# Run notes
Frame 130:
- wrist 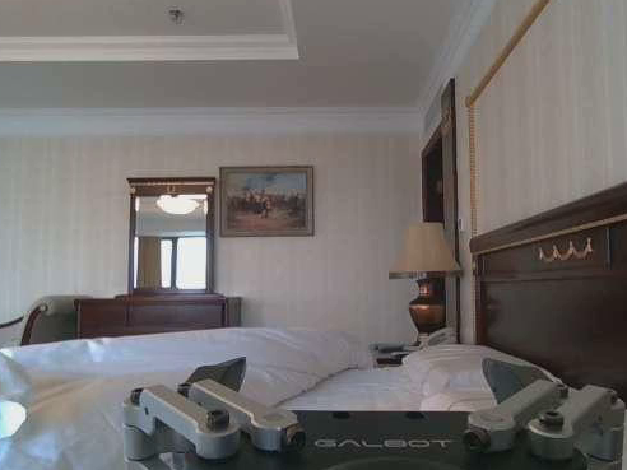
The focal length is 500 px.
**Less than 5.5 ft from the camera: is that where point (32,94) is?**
no

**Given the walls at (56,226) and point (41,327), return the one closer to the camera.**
point (41,327)

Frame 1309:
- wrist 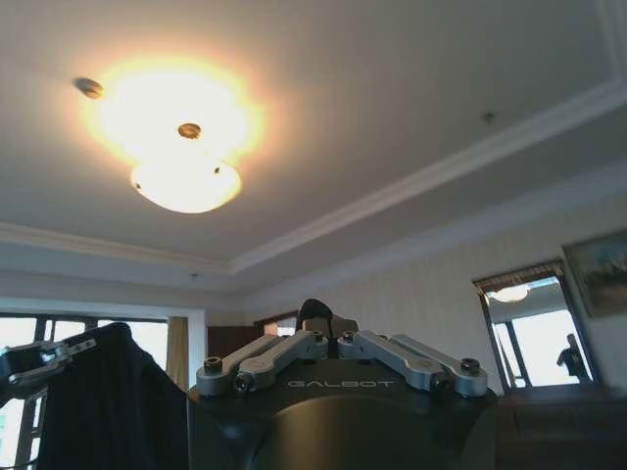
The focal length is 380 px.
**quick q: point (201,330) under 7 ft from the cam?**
no

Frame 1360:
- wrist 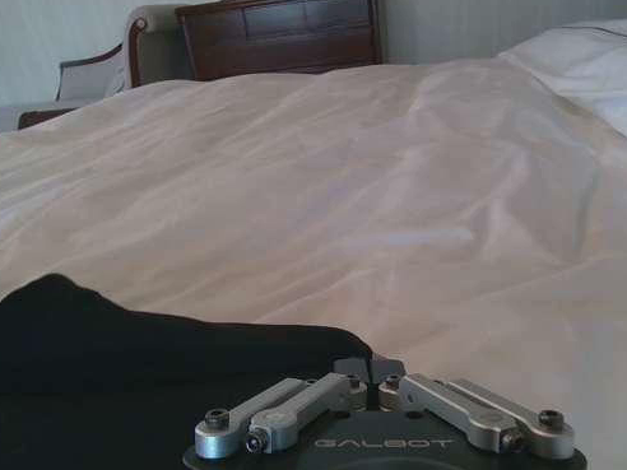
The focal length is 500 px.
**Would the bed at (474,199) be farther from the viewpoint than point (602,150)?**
no

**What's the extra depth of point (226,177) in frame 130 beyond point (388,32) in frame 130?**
4.1 ft

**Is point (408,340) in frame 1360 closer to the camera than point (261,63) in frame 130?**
yes

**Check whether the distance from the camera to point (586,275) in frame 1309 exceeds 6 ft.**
yes

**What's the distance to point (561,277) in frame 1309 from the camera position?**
9.1 ft

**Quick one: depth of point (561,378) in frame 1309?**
9.0 ft

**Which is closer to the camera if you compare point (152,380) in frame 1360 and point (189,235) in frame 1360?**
point (152,380) in frame 1360

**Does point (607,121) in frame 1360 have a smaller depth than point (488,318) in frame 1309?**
yes

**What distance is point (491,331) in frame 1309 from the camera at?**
9.7 ft

